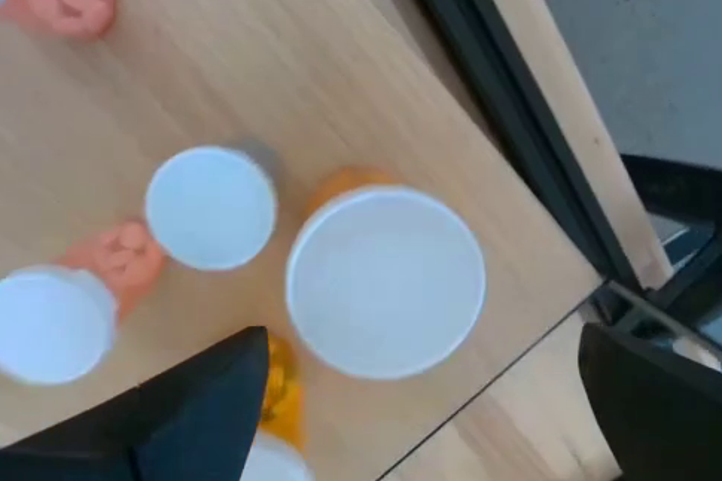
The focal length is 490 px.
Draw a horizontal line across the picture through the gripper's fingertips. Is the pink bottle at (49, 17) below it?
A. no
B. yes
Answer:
A. no
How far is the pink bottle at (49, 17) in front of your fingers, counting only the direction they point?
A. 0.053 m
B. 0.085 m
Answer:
A. 0.053 m
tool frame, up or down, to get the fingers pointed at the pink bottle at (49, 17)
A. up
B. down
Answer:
A. up
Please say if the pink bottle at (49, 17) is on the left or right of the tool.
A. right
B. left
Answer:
B. left
